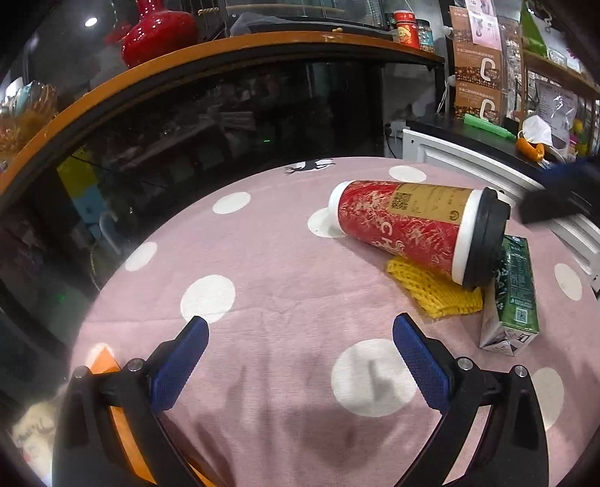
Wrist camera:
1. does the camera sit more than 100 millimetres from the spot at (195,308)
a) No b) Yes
b
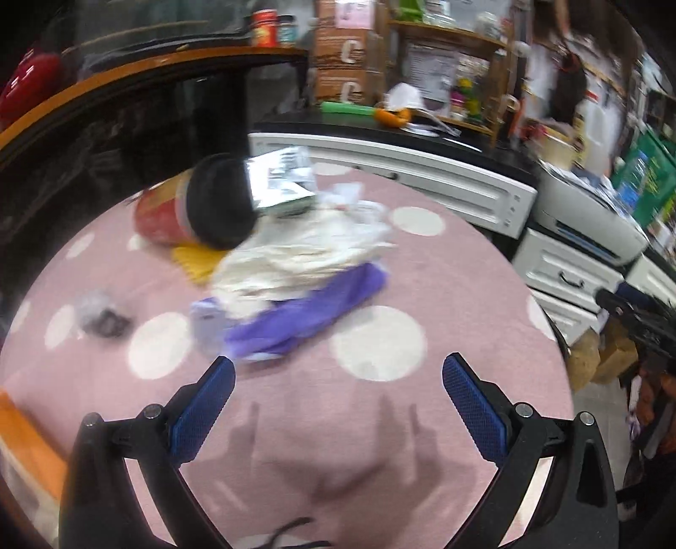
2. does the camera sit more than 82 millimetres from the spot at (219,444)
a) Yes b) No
a
